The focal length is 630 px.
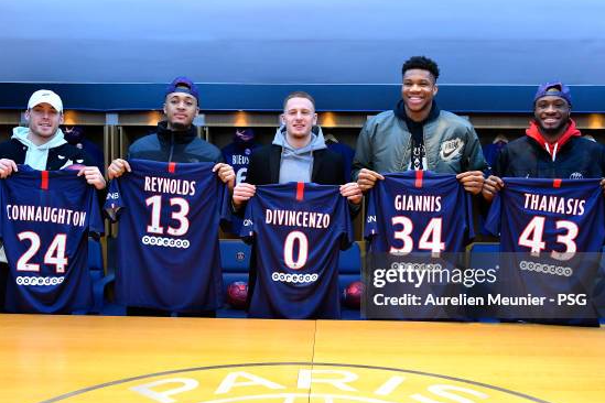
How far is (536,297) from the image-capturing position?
10.8ft

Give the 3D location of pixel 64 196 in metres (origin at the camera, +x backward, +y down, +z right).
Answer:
(-3.36, -0.03, -1.28)

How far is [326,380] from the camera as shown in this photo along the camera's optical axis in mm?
2096

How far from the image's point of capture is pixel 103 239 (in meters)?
5.96

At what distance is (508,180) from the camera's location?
335 centimetres

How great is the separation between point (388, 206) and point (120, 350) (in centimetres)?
157

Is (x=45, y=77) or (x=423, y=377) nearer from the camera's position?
(x=423, y=377)

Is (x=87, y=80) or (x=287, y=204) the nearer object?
(x=287, y=204)

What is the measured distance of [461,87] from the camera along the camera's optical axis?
266 inches

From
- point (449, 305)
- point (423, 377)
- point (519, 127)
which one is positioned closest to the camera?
point (423, 377)

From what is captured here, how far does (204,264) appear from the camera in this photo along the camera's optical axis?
339cm

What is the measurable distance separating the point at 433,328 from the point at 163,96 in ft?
15.2

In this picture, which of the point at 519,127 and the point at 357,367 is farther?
the point at 519,127

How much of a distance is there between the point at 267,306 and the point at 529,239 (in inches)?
57.4

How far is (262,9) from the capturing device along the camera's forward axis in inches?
282

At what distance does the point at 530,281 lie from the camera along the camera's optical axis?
3.34 metres

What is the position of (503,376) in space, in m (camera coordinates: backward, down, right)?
(-2.18, 0.61, 0.70)

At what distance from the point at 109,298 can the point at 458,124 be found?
3.23m

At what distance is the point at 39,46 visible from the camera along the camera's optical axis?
23.7 ft

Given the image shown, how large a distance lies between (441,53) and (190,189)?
4.61m

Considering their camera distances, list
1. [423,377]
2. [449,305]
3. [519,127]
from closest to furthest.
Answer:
[423,377], [449,305], [519,127]

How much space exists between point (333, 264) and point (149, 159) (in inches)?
47.0

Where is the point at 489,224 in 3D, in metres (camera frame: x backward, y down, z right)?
(-3.36, 0.12, 1.00)
